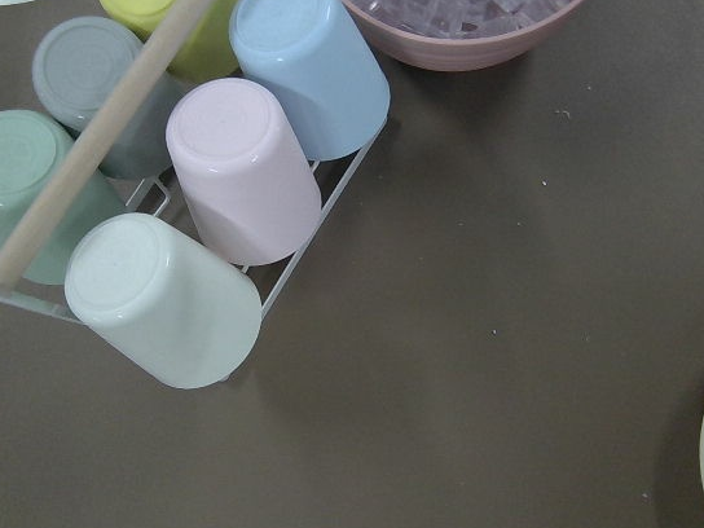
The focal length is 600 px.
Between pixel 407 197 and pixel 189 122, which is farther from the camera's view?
pixel 407 197

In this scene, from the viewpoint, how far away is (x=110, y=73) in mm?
297

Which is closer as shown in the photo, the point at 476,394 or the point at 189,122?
the point at 189,122

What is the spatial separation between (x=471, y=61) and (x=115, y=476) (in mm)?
360

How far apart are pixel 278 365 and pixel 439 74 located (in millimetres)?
243

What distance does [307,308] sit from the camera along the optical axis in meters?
0.42

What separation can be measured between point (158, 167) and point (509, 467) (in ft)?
0.94

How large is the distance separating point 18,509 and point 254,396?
0.18 metres

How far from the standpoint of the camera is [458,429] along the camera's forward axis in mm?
393

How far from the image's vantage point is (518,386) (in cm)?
39.6

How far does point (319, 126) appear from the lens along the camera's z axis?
327mm

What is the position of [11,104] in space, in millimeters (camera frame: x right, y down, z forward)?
(-271, -127, 473)

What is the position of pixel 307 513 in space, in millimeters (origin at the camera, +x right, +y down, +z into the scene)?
(-29, 161, 389)

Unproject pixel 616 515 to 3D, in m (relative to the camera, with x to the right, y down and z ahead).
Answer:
(0.163, 0.156, 0.374)

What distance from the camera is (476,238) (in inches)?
16.51

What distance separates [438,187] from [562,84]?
0.12 meters

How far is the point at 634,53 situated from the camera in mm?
439

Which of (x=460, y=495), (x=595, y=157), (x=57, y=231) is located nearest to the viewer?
(x=57, y=231)

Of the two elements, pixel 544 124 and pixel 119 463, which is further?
pixel 544 124

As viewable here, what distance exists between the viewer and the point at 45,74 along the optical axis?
0.30 meters

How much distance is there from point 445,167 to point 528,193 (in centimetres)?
6.0

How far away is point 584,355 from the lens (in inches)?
15.61

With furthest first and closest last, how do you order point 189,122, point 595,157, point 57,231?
1. point 595,157
2. point 57,231
3. point 189,122
